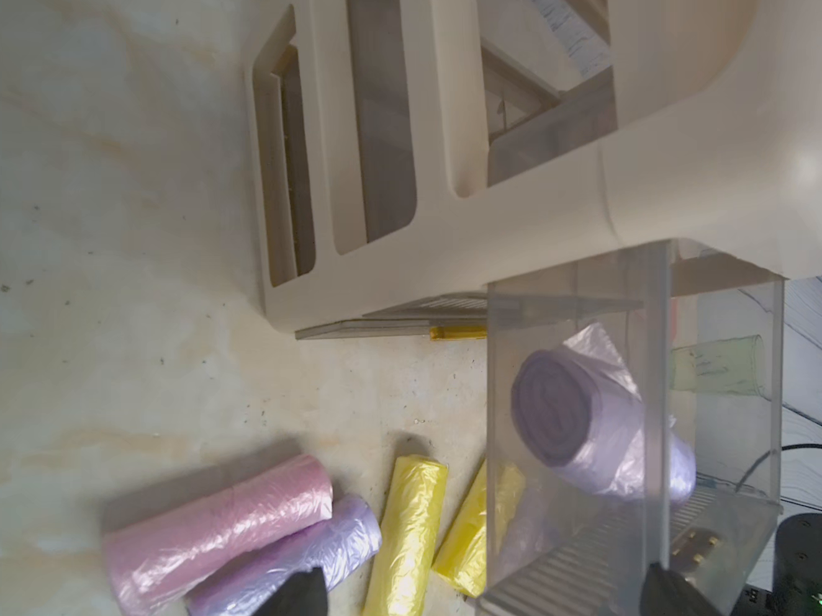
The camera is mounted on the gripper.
Input: Going straight to the pink roll at pixel (162, 553) from the purple roll at pixel (336, 545), does the wrist move toward the image's right or left side?
Output: Left
Input: If the frame were rotated by one half-turn, where would the pink roll at pixel (162, 553) sit relative to the purple roll at pixel (336, 545), right or left?
Output: Right
